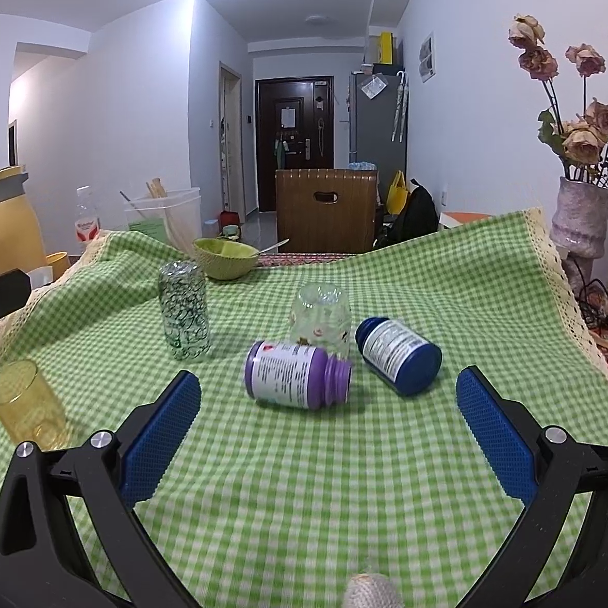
If the blue bottle at (401, 355) tows the purple bottle at (295, 376) behind it, which way is the pair heading in the image, left or right? Right.
Dragging the mouse pointer from the purple bottle at (295, 376) to the blue bottle at (401, 355) in this image, which way would it move, right or left? Right.
